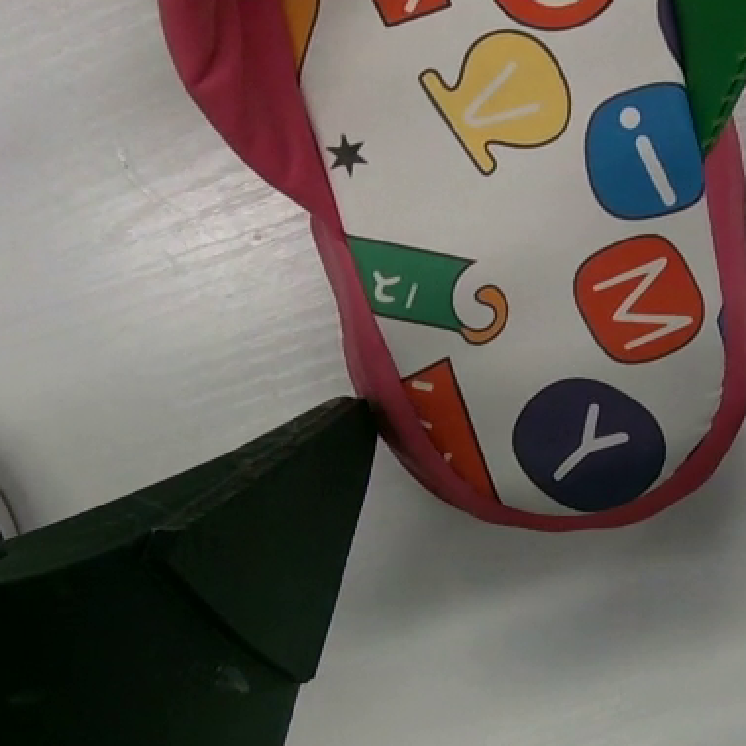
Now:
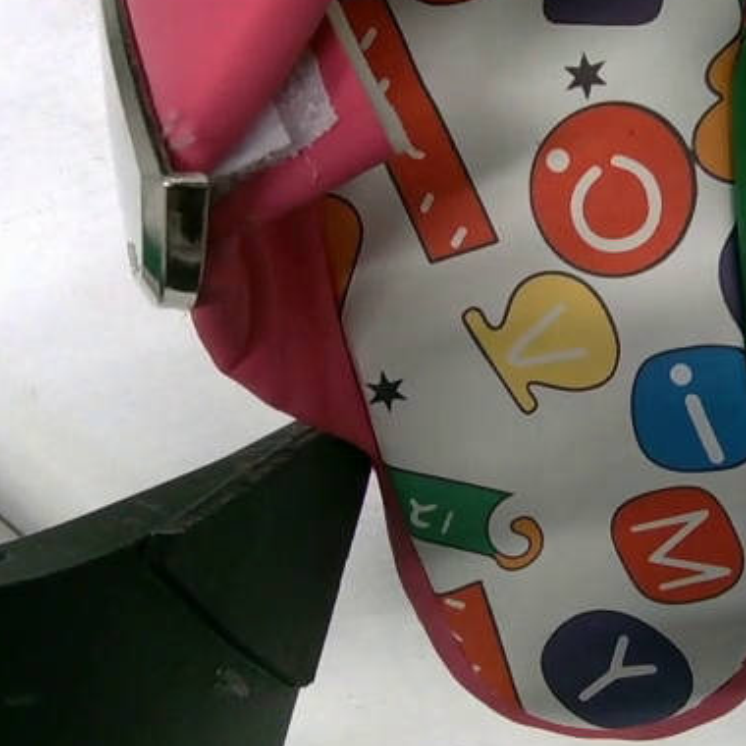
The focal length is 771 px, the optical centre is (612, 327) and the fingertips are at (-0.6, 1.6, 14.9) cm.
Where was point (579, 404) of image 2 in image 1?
[536, 160]
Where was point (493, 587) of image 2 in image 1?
[461, 365]
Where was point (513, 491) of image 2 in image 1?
[476, 258]
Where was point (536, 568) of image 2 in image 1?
[503, 339]
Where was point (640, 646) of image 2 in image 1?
[611, 414]
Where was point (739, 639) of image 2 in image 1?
[705, 395]
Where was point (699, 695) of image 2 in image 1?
[672, 463]
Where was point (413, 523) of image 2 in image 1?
[377, 298]
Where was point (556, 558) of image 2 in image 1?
[522, 327]
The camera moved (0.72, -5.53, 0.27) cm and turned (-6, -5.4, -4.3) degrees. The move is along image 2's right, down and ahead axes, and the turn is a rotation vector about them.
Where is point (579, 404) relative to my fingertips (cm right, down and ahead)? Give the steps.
In image 1: (536, 160)
Lens distortion: small
Without the rotation = (536, 160) rotated by (6, 5.4, 4.3) degrees = (624, 71)
Shift in y = 71 - 404 = -333 px
Pixels from centre = 71 - 327 = -256 px
Depth = (focal length · move down - pixels from centre · move ahead) / shift = (771 · (-5.53) - (-256) · 0.27) / (-333) = (-4263.63 - (-69.12)) / (-333) = -4194.51 / (-333) = 12.6 cm
Right of the camera = (x - centre x) · depth / focal length = (579 - 612) · 12.6 / 771 = -0.5 cm
Down from the camera = (y - centre y) · depth / focal length = (404 - 327) · 12.6 / 771 = 1.3 cm
From the fingertips = (right, down, depth) - fingertips = (-0.5, 1.3, 12.6) - (-0.6, 1.6, 14.9) = (0.1, -0.3, -2.3) cm
Between the fingers? no
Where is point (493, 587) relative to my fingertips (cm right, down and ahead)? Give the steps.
In image 1: (461, 365)
Lens distortion: small
Without the rotation = (461, 365) rotated by (6, 5.4, 4.3) degrees = (536, 276)
Shift in y = 276 - 587 = -311 px
Pixels from centre = 276 - 327 = -51 px
Depth = (focal length · move down - pixels from centre · move ahead) / shift = (771 · (-5.53) - (-51) · 0.27) / (-311) = (-4263.63 - (-13.77)) / (-311) = -4249.86 / (-311) = 13.7 cm
Right of the camera = (x - centre x) · depth / focal length = (493 - 612) · 13.7 / 771 = -2.1 cm
Down from the camera = (y - centre y) · depth / focal length = (587 - 327) · 13.7 / 771 = 4.6 cm
From the fingertips = (right, down, depth) - fingertips = (-2.1, 4.6, 13.7) - (-0.6, 1.6, 14.9) = (-1.5, 3.0, -1.2) cm
Between the fingers? maybe
